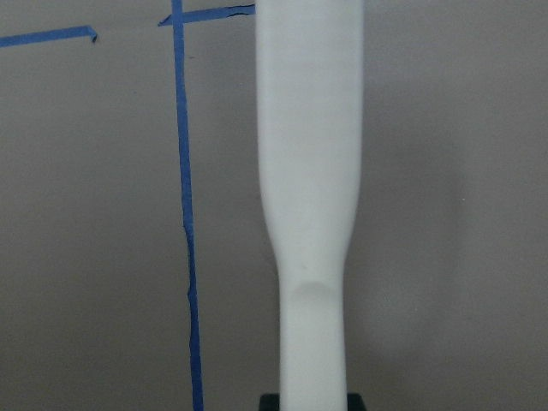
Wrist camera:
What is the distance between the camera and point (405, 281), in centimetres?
About 34.7 cm from the camera.

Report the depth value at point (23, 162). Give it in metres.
I'd say 0.392 m.

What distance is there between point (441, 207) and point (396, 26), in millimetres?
Close to 162 mm.

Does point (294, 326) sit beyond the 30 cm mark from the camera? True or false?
false

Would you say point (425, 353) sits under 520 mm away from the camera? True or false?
true

